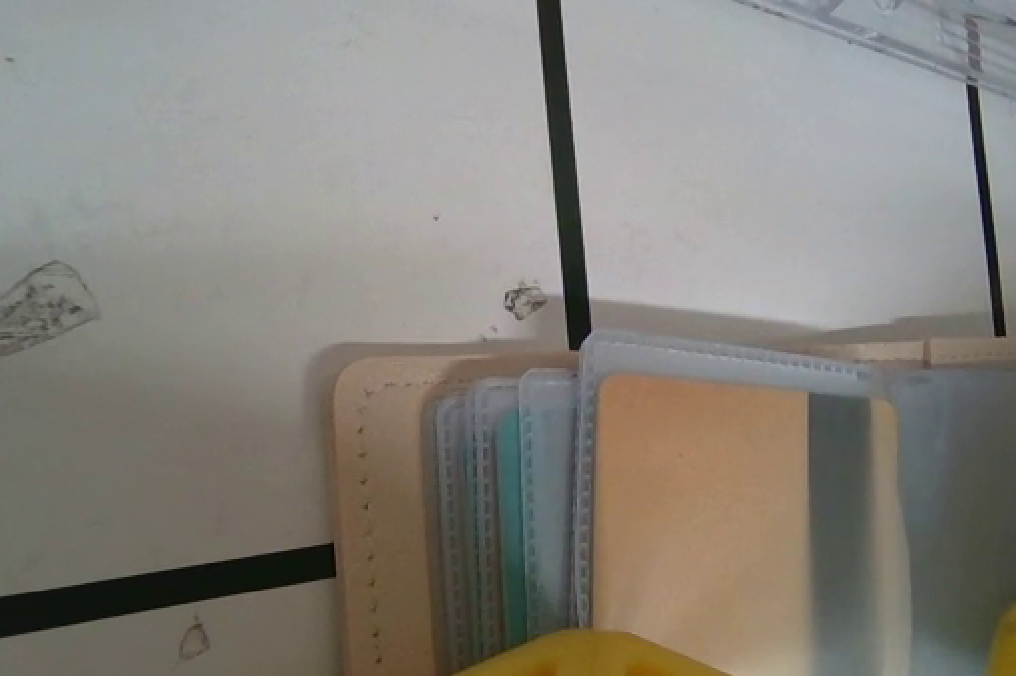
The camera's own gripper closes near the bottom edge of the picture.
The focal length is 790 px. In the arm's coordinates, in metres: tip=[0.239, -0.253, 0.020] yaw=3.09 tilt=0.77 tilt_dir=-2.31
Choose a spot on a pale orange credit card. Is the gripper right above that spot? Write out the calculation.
Pale orange credit card: at (704, 517)
Going straight down, the gripper lands at: (541, 649)
Error right in the image ≈ 0.019 m
Error up in the image ≈ 0.017 m
Image right, in the arm's axes = (cos(yaw), sin(yaw)) = (cos(3.09), sin(3.09)) = (-0.999, 0.052)
Image up, in the arm's axes = (-sin(yaw), cos(yaw)) = (-0.052, -0.999)
Move = error right * image right + error up * image up = 0.019 * (-0.999, 0.052) + 0.017 * (-0.052, -0.999) = (-0.020, -0.016) m
Goal = tip + move = (0.239, -0.253) + (-0.020, -0.016) = (0.219, -0.269) m
Length of the move = sqrt((-0.020)^2 + (-0.016)^2) = 0.026 m
Lined up (within 0.02 m)? 0.026 >= 0.02, so no
